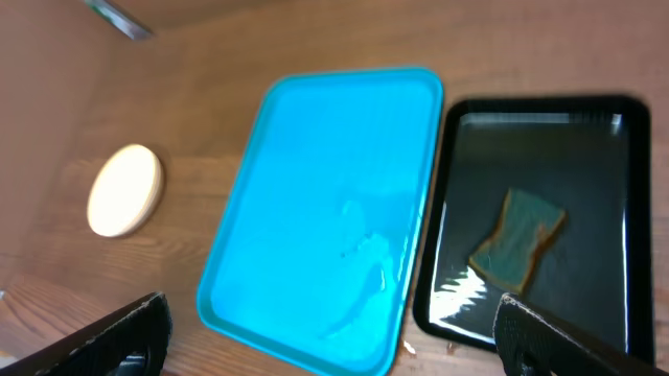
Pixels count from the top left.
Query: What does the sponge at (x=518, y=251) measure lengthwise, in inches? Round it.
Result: Roughly 4 in at its longest.
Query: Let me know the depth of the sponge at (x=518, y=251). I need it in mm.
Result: Its depth is about 324 mm.
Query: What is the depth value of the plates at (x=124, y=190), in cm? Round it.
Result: Roughly 65 cm.
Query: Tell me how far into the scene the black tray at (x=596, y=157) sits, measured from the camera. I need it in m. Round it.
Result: Maybe 0.34 m.
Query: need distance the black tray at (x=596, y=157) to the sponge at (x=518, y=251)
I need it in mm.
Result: Around 130 mm, point to point.
